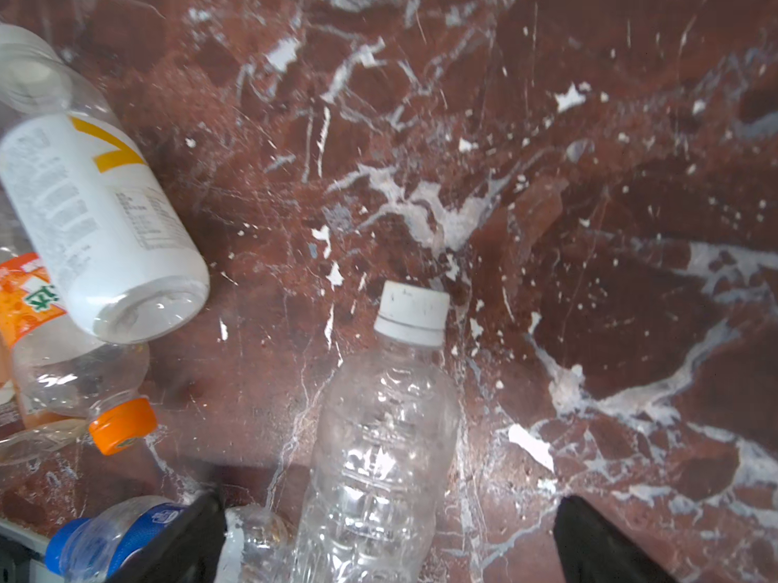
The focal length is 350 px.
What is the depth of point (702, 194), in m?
0.153
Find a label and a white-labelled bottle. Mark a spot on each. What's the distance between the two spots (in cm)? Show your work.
Label: at (20, 295), depth ≈ 19.2 cm
White-labelled bottle: at (117, 251), depth ≈ 16.7 cm
Gap across the image ≈ 7.4 cm
Depth gap = 19.2 − 16.7 = 2.5 cm
Straight-line distance = √(gap across the image² + depth gap²) = √(7.4² + 2.5²) = 7.8 cm
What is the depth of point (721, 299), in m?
0.153
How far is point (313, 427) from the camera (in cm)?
21.0
